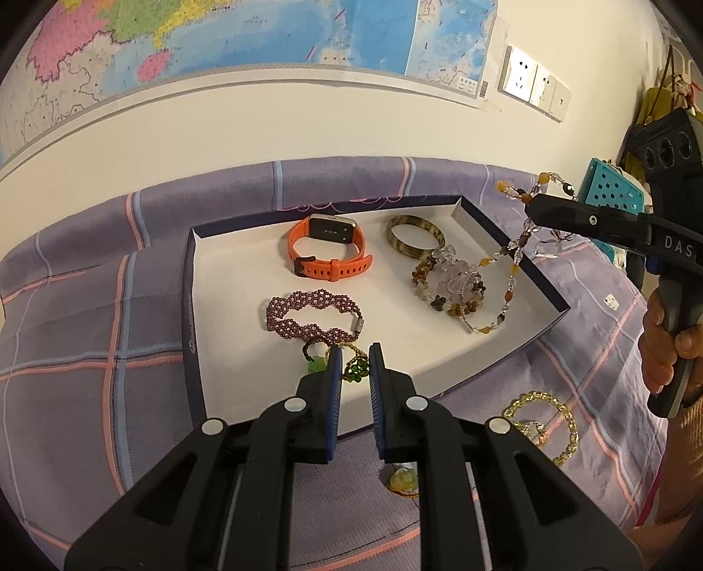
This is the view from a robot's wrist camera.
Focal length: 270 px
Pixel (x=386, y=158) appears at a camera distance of 0.318 metres.
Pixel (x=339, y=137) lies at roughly 0.286 metres from the camera.
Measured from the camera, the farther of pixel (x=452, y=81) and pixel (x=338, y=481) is pixel (x=452, y=81).
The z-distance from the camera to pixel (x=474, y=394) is 0.163 metres.
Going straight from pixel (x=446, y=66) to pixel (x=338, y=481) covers 0.431 metres.
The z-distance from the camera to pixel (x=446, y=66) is 0.251 metres.
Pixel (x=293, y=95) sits 0.228 metres from the camera.
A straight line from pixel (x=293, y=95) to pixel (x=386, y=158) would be 0.143 metres long.
